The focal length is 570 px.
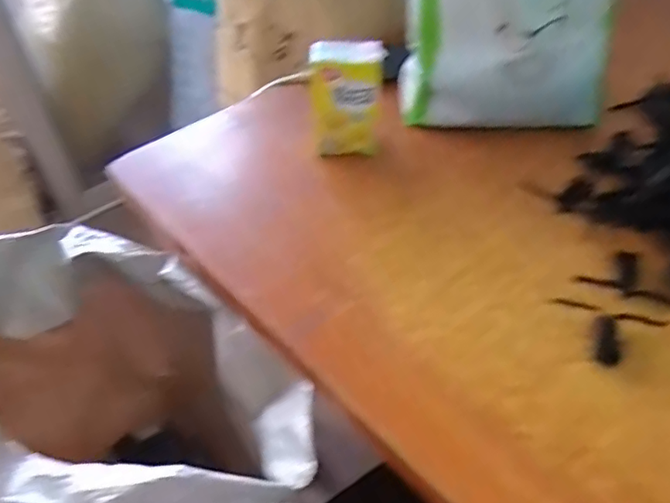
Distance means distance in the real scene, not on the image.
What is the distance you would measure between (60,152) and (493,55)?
106.7 cm

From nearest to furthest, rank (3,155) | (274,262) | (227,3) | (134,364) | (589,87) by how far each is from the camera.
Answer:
(274,262)
(589,87)
(134,364)
(227,3)
(3,155)

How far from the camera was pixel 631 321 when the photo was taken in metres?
0.45

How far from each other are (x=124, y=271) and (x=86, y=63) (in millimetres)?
802

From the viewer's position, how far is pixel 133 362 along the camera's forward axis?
728 millimetres

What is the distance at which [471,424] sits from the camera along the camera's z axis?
1.319 ft

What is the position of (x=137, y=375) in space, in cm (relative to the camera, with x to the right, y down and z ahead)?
(-26.4, 16.6, 76.4)

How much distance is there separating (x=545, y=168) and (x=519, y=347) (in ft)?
0.70

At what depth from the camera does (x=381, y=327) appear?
1.528ft

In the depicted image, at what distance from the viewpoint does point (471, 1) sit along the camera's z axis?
50.8 centimetres

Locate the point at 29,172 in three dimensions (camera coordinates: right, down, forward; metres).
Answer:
(-0.676, -0.174, 1.267)

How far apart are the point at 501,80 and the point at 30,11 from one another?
3.338 ft

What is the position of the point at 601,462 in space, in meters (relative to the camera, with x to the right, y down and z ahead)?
(0.177, 0.140, 0.381)

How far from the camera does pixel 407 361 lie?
0.44 meters

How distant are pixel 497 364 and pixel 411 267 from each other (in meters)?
0.11

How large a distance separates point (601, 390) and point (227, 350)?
0.33 m

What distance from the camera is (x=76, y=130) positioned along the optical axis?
4.160ft

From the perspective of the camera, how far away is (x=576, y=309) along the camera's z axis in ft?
1.50

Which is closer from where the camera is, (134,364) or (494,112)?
(494,112)

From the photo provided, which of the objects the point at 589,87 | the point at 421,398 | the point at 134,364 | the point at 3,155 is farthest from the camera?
the point at 3,155

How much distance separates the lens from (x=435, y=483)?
1.218 feet

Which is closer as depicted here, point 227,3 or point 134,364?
point 134,364

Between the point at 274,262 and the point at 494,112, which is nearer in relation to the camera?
the point at 274,262
